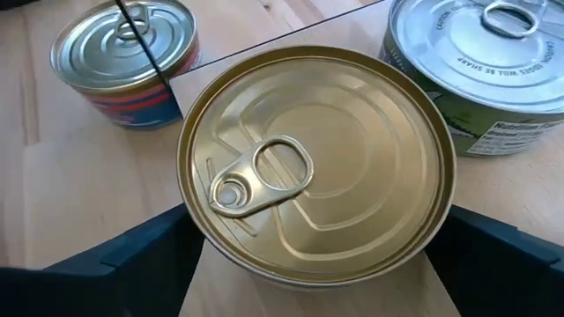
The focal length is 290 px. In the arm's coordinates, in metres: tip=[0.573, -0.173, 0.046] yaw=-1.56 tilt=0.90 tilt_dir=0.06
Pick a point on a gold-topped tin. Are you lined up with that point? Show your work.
Gold-topped tin: at (317, 163)
Spot straight below the gripper: (313, 207)
Gap right in the image: about 0.001 m
Gap up in the image: about 0.003 m
Image right, in the arm's axes = (cos(yaw), sin(yaw)) = (cos(-1.56), sin(-1.56)) = (0.011, -1.000)
Image up, in the arm's axes = (-sin(yaw), cos(yaw)) = (1.000, 0.011)
Move = gap right * image right + gap up * image up = 0.001 * (0.011, -1.000) + 0.003 * (1.000, 0.011) = (0.003, -0.001) m
Goal = tip + move = (0.573, -0.173) + (0.003, -0.001) = (0.576, -0.174) m
Length of the move = sqrt(0.003^2 + (-0.001)^2) = 0.003 m
Lined up (within 0.02 m)? 0.003 < 0.02, so yes
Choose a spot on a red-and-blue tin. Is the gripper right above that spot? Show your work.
Red-and-blue tin: at (123, 61)
Spot straight below the gripper: (313, 207)
Gap right in the image: about -0.102 m
Gap up in the image: about 0.088 m
Image right, in the arm's axes = (cos(yaw), sin(yaw)) = (cos(-1.56), sin(-1.56)) = (0.011, -1.000)
Image up, in the arm's axes = (-sin(yaw), cos(yaw)) = (1.000, 0.011)
Move = gap right * image right + gap up * image up = -0.102 * (0.011, -1.000) + 0.088 * (1.000, 0.011) = (0.087, 0.103) m
Goal = tip + move = (0.573, -0.173) + (0.087, 0.103) = (0.660, -0.070) m
Length of the move = sqrt(0.087^2 + 0.103^2) = 0.135 m
Lined up (within 0.02 m)? 0.135 >= 0.02, so no
